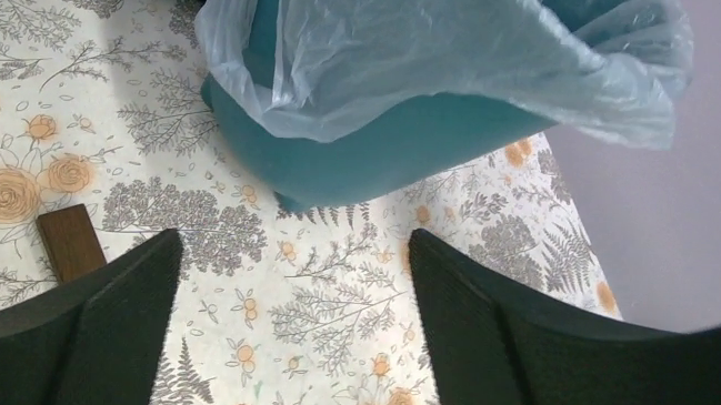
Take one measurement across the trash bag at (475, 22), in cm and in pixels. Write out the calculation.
Actual size ≈ 30.0 cm
Edge pixels: (197, 18), (688, 26)
Size in the image = √((688 − 197)² + (26 − 18)²) = 491 px
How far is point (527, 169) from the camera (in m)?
0.678
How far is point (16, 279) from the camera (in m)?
0.297
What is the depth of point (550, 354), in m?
0.067
